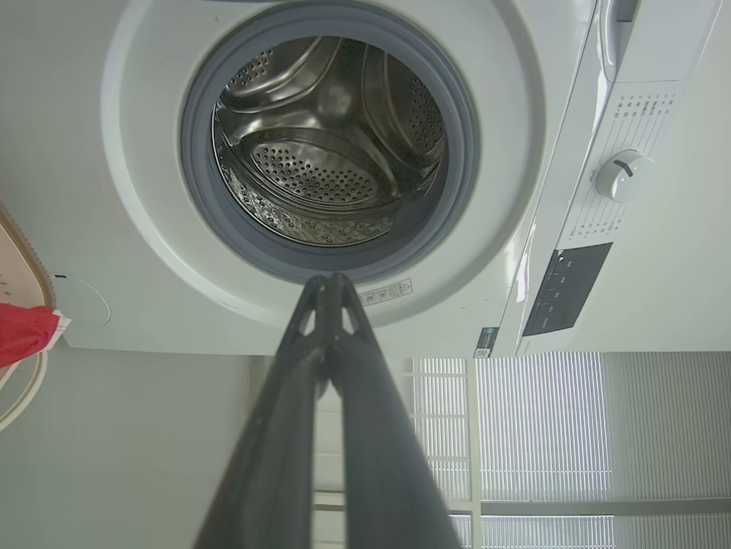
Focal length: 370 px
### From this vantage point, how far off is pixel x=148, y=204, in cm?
It's 45.8 cm away.

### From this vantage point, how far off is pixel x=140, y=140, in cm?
It's 41.1 cm away.

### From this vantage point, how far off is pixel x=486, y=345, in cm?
It's 59.7 cm away.

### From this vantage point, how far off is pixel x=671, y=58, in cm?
It's 37.2 cm away.

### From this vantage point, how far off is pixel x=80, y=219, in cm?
It's 45.4 cm away.

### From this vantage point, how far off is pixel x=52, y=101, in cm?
It's 36.7 cm away.

